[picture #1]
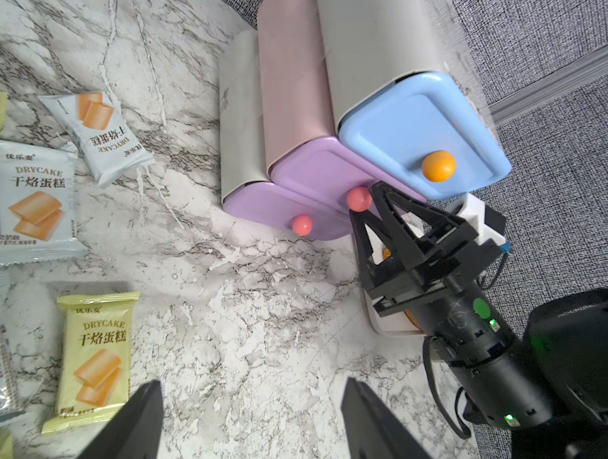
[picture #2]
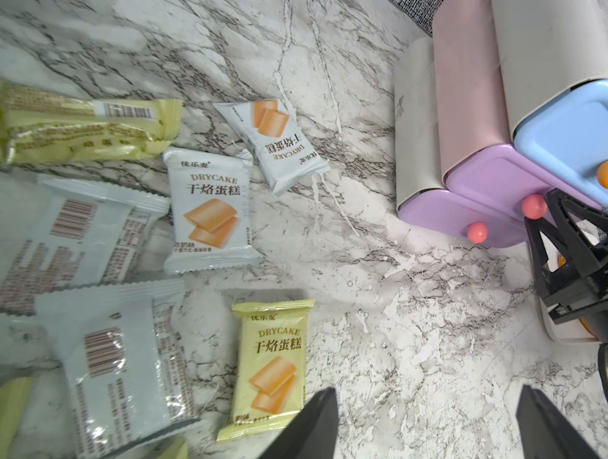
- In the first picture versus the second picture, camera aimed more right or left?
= right
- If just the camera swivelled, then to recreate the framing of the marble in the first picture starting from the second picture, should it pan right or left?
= right
